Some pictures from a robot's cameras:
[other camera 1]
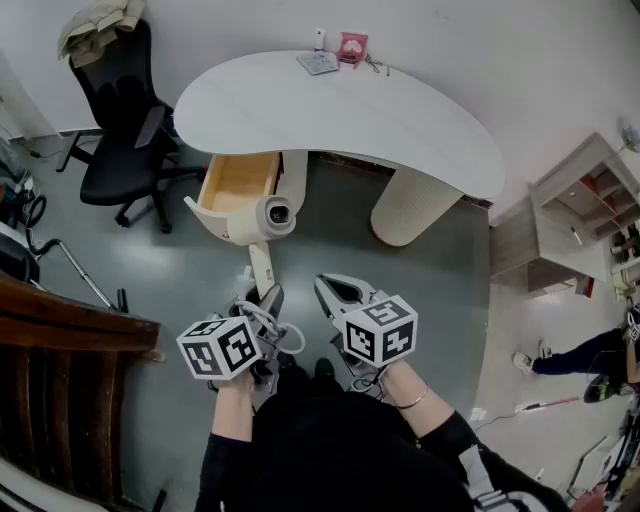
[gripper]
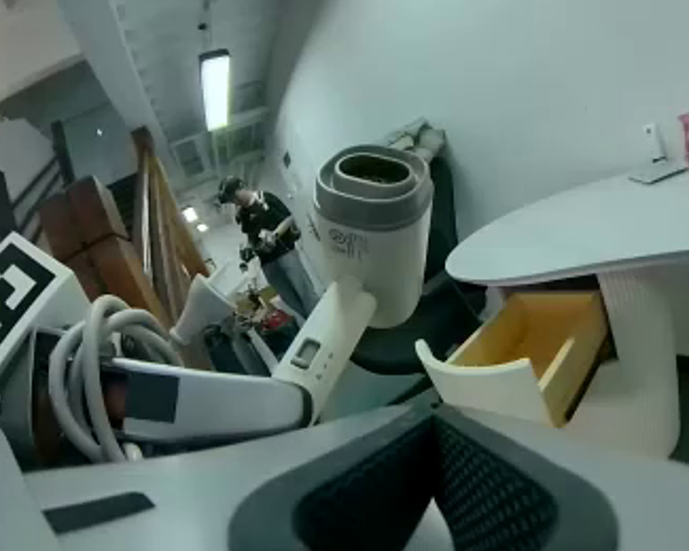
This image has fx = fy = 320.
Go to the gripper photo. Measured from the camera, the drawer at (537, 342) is 23.7 inches away.
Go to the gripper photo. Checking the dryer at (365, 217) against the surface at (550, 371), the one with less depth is the dryer at (365, 217).
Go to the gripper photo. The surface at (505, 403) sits 14.7 inches from the camera.
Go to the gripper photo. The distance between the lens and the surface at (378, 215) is 6.2 inches.
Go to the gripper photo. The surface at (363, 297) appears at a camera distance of 7.4 inches.
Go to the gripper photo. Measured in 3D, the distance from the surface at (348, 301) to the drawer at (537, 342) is 23.6 inches.
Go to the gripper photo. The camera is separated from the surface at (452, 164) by 49.5 inches.
